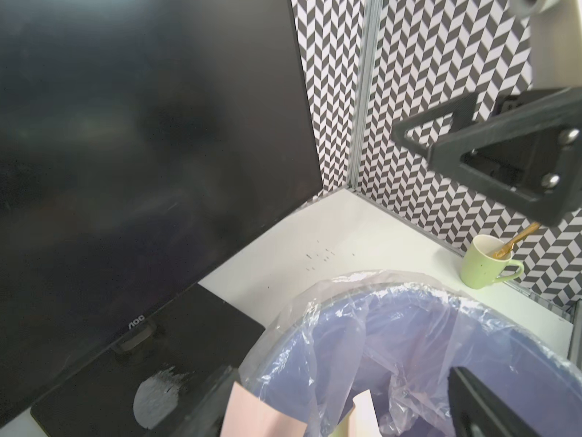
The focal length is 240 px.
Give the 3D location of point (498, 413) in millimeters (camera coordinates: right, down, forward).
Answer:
(59, 52, 61)

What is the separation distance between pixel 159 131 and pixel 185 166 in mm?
36

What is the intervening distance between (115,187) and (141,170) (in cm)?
2.4

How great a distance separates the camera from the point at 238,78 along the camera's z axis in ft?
0.92

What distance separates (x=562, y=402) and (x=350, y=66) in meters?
0.74

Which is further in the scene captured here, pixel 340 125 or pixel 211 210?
pixel 340 125

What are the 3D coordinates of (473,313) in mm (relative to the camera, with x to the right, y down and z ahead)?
(140, 68, 170)

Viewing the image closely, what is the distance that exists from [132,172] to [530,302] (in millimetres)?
744

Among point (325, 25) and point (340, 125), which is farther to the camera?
point (340, 125)

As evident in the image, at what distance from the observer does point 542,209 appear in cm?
12.3

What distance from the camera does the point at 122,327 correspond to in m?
0.26

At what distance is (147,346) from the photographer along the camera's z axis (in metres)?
0.43

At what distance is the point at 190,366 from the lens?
40.2 cm

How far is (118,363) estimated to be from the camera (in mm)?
412

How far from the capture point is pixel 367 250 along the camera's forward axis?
2.009 feet

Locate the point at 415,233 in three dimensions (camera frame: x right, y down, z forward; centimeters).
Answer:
(36.0, 4.0, 66.1)

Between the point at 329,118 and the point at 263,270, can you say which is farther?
the point at 329,118

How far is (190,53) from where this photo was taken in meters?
0.24

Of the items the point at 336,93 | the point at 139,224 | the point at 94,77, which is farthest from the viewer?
the point at 336,93

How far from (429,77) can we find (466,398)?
681mm

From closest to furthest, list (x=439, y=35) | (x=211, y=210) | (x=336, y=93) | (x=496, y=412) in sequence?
(x=496, y=412) < (x=211, y=210) < (x=439, y=35) < (x=336, y=93)

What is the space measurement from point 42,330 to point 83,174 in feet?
0.41

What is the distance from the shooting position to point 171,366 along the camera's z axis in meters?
0.40
